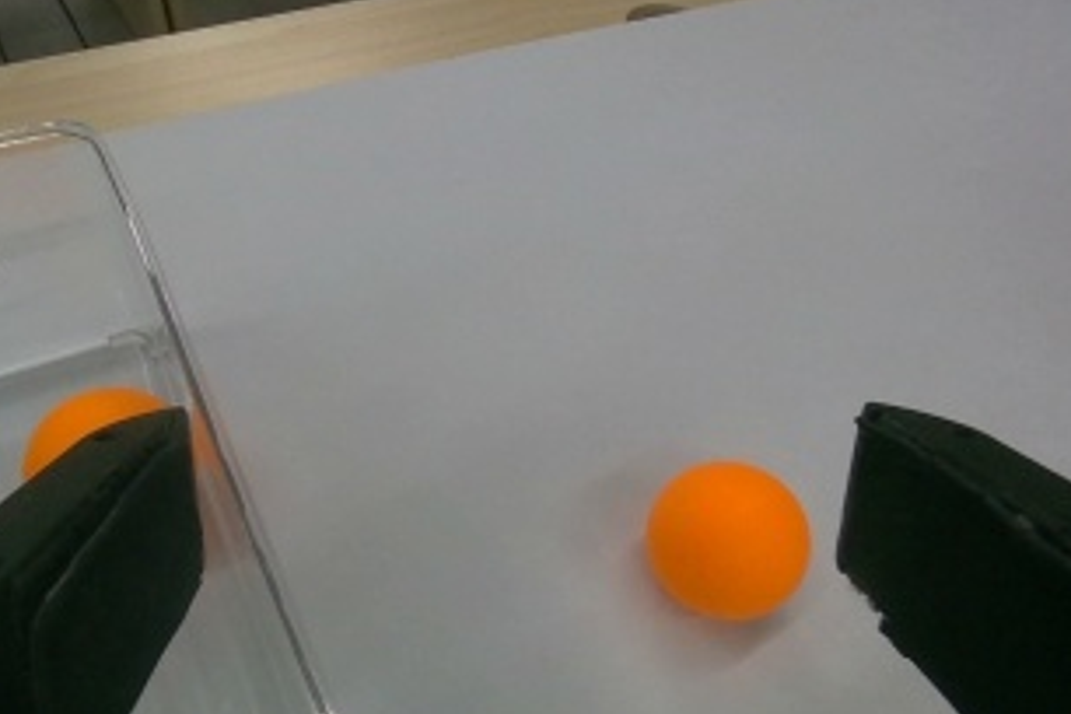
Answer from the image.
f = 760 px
Width across the orange ball at (726,530), please. I need it in mm. Just the number.
=> 38
How far from the camera would you say the orange ball at (726,530) is? I need it in mm. Just the number.
=> 182
